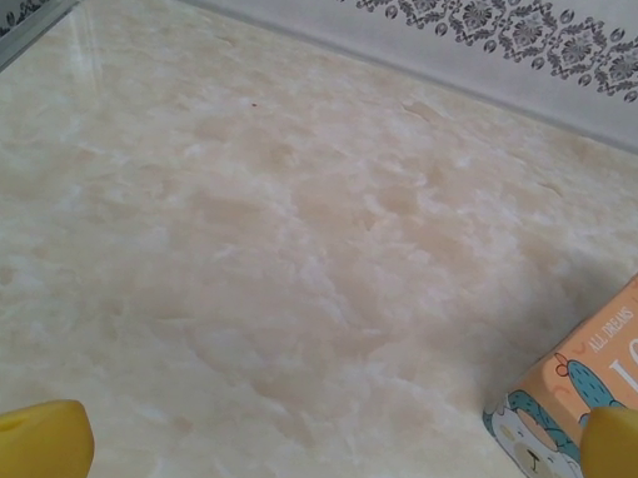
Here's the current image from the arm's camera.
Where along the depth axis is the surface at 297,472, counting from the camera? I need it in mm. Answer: 273 millimetres
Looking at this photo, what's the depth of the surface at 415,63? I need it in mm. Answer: 587 millimetres
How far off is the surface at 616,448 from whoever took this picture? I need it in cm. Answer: 8.2 centimetres
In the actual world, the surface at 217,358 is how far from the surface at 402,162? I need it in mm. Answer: 257 millimetres
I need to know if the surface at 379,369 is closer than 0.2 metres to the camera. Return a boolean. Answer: False
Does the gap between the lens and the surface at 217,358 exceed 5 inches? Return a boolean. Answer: True
